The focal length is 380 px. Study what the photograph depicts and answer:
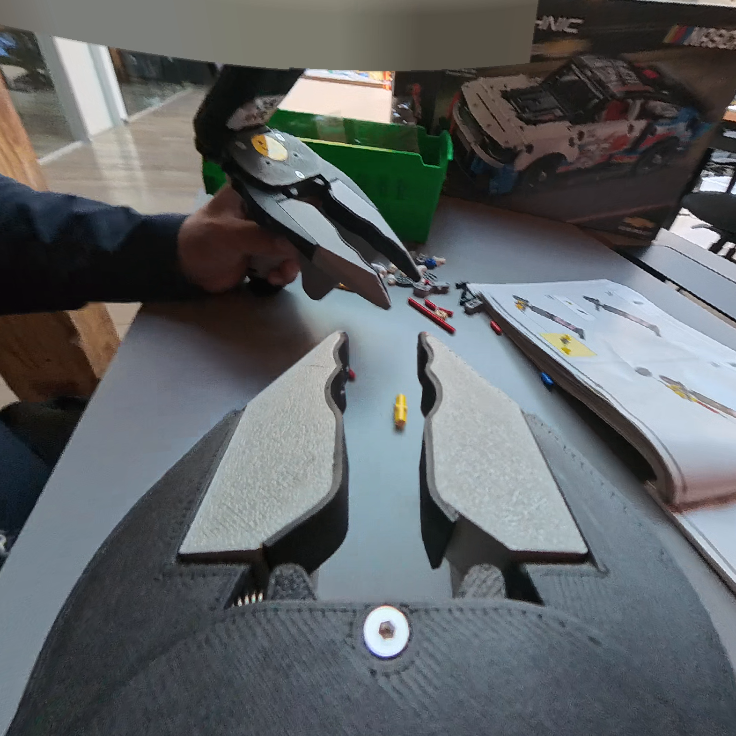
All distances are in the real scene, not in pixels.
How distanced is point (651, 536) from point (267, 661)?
65mm

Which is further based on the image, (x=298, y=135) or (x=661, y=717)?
(x=298, y=135)

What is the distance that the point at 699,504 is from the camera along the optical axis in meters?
0.208

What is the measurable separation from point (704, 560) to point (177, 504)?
0.251 metres

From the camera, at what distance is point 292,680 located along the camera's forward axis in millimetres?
45

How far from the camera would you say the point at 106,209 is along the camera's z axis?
322 mm

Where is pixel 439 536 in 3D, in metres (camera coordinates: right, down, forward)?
(0.014, 0.033, 0.074)

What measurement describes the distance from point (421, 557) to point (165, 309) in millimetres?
287

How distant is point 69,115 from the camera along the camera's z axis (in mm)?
3571

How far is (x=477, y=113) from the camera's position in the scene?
1.895 feet

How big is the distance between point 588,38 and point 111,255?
0.618 meters

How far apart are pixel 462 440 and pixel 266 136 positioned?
293 mm

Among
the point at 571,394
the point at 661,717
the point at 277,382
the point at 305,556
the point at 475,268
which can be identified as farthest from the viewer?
the point at 475,268

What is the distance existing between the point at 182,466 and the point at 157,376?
21.5cm

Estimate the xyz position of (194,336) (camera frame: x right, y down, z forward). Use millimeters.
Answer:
(-136, -24, 305)

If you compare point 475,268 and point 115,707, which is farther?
point 475,268

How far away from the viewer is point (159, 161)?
334.5cm

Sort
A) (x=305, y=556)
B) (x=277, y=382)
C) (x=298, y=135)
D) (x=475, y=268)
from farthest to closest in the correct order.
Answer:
(x=298, y=135) > (x=475, y=268) > (x=277, y=382) > (x=305, y=556)

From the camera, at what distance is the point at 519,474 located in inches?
3.01

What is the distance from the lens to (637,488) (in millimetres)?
218

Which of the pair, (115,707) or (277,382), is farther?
(277,382)

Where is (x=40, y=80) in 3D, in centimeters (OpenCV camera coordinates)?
(-309.1, -271.6, 375.8)

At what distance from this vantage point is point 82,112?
360.0cm
